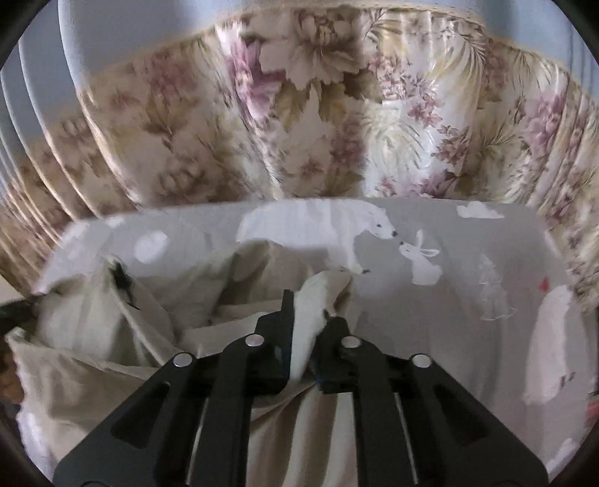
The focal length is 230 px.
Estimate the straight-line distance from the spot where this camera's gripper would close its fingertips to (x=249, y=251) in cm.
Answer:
7.7

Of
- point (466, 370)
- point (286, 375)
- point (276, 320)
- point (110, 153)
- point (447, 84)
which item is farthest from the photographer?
point (110, 153)

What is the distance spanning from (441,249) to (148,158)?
43.4cm

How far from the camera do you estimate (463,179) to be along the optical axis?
38.8 centimetres

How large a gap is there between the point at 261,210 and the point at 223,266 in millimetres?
125

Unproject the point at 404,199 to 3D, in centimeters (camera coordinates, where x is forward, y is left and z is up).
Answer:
(26.8, -13.3, 5.1)

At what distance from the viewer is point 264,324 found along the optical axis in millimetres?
88

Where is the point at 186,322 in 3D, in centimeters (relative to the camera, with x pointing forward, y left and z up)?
(15.9, 8.9, -6.5)

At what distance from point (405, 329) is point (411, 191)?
9.89 inches

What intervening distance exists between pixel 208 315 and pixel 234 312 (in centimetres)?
2.6

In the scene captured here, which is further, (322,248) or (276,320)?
(322,248)

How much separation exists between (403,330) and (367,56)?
1.108 ft

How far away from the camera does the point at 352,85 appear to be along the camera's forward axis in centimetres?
28.5

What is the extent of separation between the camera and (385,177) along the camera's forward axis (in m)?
0.377

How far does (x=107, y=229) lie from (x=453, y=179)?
61.2 cm

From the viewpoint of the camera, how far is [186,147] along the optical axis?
1.134ft

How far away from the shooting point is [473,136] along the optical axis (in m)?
0.304

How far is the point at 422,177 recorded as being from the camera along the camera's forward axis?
0.309 m

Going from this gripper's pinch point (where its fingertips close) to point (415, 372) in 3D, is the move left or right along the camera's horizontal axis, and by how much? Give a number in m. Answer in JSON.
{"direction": "right", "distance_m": 0.036}

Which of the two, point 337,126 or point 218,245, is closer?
point 218,245

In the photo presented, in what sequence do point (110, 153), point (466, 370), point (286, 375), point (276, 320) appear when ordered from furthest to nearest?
point (110, 153)
point (466, 370)
point (276, 320)
point (286, 375)

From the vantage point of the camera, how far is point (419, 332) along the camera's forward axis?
16.5 cm

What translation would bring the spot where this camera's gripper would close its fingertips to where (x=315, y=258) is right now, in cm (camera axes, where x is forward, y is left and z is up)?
(10.3, -1.5, 1.8)

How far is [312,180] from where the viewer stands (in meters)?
0.366

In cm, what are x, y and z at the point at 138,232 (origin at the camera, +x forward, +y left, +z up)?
(30.6, 25.7, 1.2)

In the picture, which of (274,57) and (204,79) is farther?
(204,79)

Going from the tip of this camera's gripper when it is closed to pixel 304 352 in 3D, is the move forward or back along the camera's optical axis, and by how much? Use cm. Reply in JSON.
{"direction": "back", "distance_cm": 5.2}
